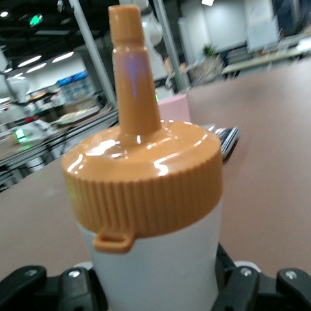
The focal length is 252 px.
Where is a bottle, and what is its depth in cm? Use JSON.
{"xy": [153, 214], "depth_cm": 7.4}
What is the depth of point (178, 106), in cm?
50.6
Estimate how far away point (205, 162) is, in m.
0.08
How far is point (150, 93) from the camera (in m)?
0.08
